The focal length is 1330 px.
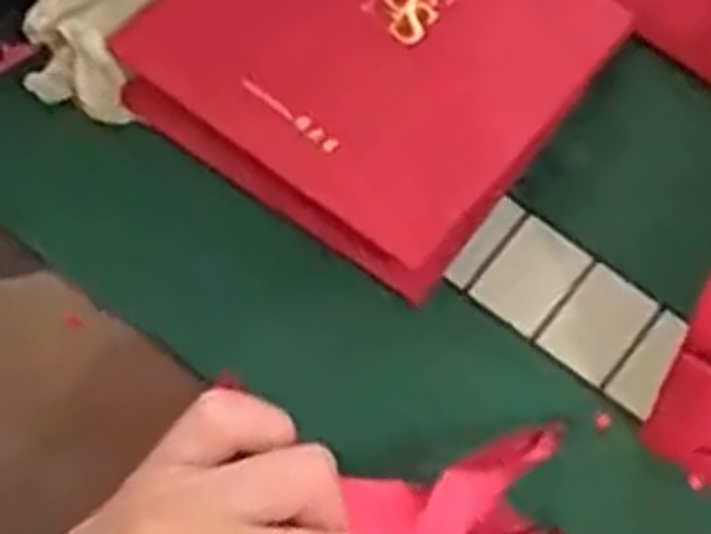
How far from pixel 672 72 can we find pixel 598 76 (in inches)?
1.11

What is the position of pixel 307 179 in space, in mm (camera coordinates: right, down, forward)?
(-16, -31, 474)

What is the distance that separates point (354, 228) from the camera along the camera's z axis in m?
0.47

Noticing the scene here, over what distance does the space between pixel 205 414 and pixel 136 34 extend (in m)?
0.19

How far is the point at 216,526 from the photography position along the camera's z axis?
1.157 feet

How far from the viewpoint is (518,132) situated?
0.48m

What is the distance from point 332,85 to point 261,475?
0.570 ft

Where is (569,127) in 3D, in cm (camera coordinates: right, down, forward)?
(8.4, -5.4, 51.8)

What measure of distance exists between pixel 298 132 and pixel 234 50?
4.3 centimetres

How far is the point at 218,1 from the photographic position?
50.9 centimetres

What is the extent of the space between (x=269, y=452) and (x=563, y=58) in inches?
7.99

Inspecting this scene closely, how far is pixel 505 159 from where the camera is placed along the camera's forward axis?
472 mm

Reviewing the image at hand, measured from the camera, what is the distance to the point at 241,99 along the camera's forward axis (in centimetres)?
49.0

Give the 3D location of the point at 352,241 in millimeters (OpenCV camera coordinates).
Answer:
(-1, -9, 482)

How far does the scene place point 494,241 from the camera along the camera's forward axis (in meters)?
0.50

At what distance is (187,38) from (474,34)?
10.6 centimetres

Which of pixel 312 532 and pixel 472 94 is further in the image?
pixel 472 94

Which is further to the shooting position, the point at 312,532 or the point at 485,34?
the point at 485,34

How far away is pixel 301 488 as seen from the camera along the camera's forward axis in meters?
0.37

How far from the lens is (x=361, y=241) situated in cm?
47.8
